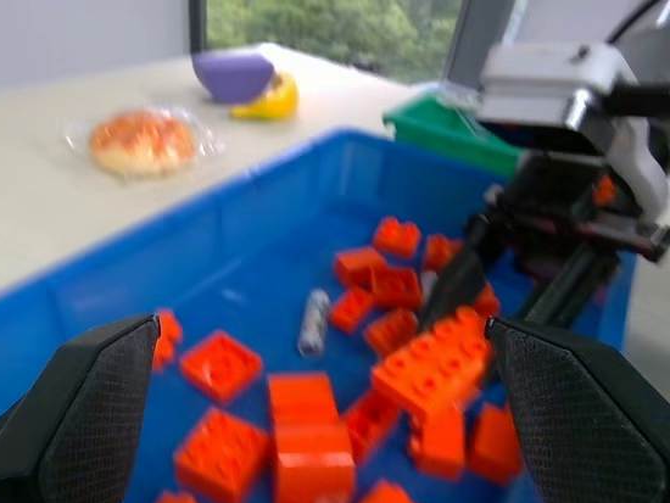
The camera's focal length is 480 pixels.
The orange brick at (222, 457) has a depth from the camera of 203 mm.
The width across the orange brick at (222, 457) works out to 34 mm.
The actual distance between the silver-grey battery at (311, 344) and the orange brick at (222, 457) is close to 90 mm.
